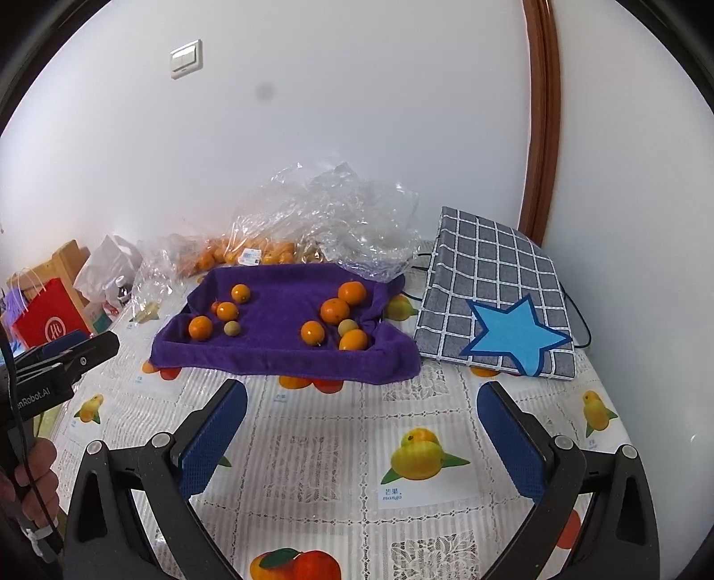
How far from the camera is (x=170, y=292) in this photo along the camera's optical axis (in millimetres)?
473

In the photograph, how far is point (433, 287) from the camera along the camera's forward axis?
1.339 ft

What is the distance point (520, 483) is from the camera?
0.209ft

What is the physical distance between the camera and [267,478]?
22.5cm

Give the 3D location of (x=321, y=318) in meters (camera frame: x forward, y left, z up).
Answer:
(0.406, 0.061, -0.022)

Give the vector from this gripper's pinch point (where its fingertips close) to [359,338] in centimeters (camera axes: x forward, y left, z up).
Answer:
(21.4, 0.5, -0.8)

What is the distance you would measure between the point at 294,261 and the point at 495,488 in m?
0.50

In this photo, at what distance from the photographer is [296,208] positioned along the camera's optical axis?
1.794 ft

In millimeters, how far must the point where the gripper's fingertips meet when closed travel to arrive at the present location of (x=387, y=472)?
165

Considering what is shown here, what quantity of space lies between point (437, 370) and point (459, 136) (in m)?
0.49

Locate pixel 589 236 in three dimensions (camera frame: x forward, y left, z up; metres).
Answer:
(0.388, -0.443, 0.131)

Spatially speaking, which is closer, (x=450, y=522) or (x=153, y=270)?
(x=450, y=522)

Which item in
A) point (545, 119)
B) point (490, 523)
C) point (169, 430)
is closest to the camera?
point (490, 523)

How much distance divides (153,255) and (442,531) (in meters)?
0.67

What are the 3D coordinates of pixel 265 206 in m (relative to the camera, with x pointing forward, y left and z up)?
(0.544, 0.210, 0.210)

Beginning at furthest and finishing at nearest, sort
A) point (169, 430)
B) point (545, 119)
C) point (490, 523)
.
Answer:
point (545, 119) → point (169, 430) → point (490, 523)

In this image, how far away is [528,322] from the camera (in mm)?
352

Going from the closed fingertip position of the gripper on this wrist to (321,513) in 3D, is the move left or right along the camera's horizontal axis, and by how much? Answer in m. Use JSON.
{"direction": "left", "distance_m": 0.038}

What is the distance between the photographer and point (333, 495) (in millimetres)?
212

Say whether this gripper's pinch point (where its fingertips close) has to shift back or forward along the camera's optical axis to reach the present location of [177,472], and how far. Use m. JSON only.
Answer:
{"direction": "back", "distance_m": 0.076}

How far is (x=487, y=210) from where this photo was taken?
598 mm

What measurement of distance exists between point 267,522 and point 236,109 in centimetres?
70.7

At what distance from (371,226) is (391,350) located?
0.822ft

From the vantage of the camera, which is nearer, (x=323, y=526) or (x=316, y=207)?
(x=323, y=526)

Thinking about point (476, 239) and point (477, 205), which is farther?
point (477, 205)

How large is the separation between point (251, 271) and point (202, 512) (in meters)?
0.41

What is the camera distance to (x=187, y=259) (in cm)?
50.5
